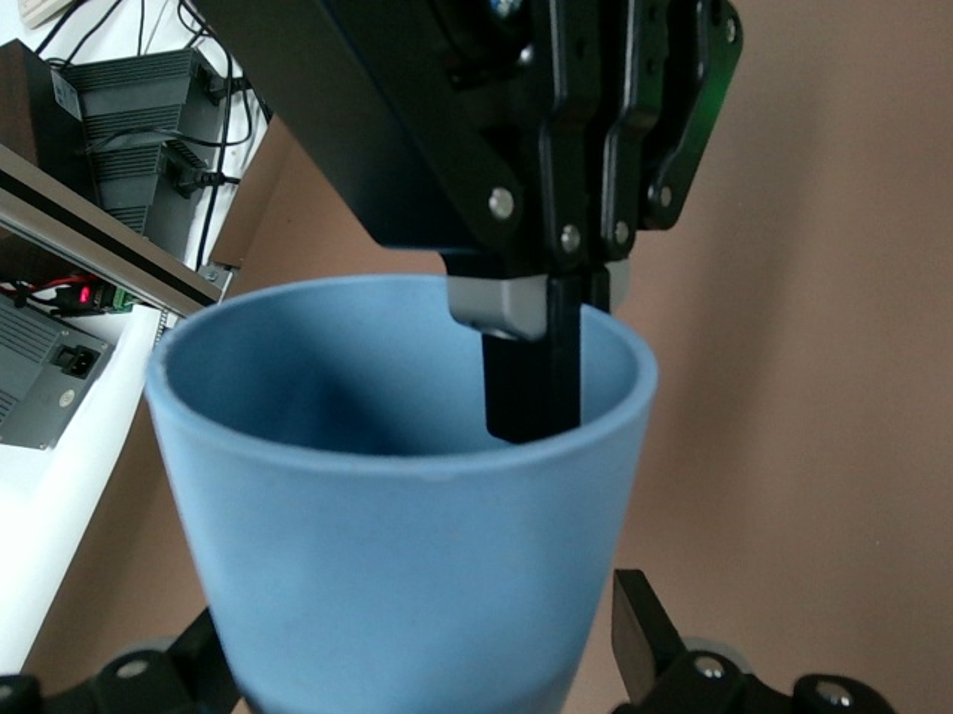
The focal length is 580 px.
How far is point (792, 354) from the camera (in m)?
0.451
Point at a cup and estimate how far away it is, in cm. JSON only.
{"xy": [398, 561], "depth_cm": 8.8}
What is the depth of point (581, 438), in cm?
9.2
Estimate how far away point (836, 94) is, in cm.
50.1
